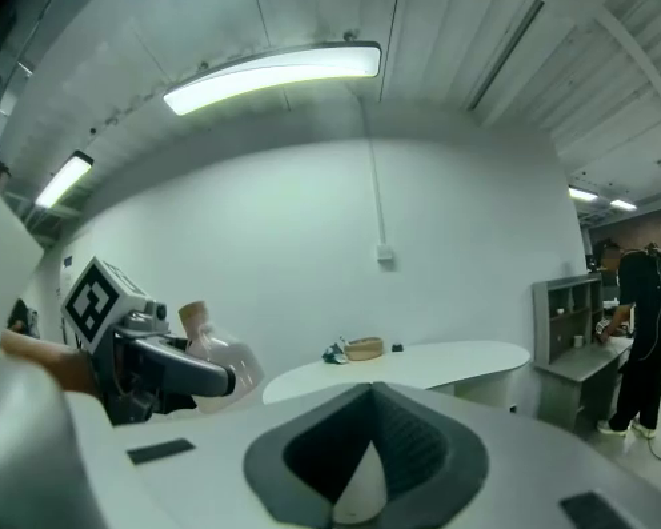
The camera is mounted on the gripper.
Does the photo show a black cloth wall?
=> Nope.
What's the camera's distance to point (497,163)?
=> 1.21 m.
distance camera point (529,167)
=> 1.17 m.
